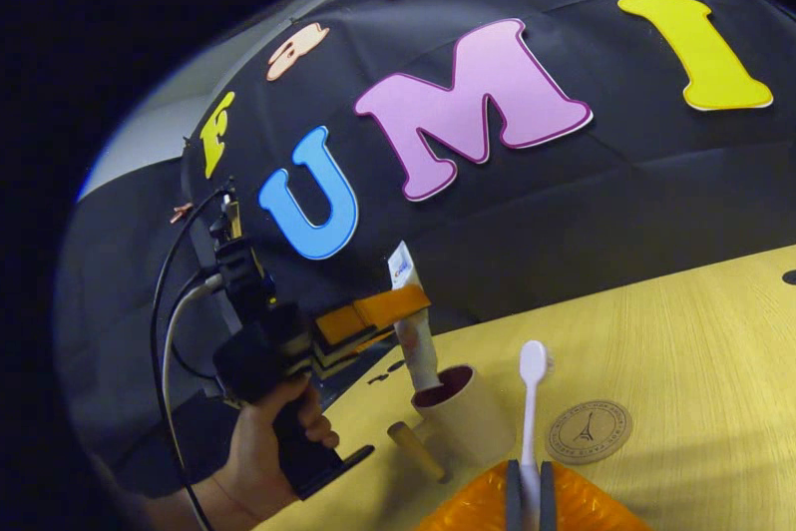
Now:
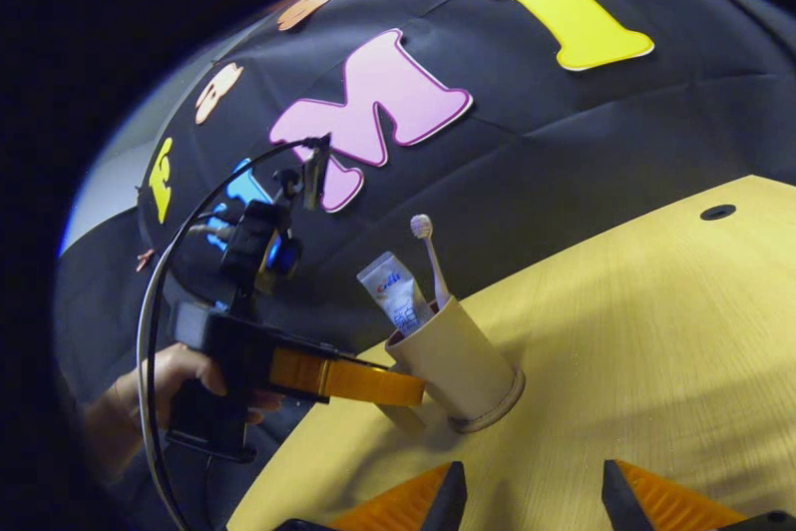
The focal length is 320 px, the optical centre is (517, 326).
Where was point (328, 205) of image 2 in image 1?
[411, 193]
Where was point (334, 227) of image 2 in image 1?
[412, 216]
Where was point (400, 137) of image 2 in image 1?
[508, 137]
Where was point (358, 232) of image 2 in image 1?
[437, 226]
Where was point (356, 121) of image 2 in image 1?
[460, 110]
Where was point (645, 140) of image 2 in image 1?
[744, 190]
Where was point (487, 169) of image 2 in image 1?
[592, 189]
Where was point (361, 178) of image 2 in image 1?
[454, 171]
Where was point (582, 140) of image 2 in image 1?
[688, 179]
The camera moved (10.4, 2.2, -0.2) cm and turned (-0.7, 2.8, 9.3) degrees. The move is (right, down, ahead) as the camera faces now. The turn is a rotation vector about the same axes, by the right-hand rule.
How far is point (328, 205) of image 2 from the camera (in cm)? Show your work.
In image 1: (411, 193)
Lens distortion: too large to triangulate
Depth by eye ≈ 50.6 cm
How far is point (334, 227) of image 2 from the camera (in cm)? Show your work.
In image 1: (412, 216)
Lens distortion: too large to triangulate
Depth by eye ≈ 54.3 cm
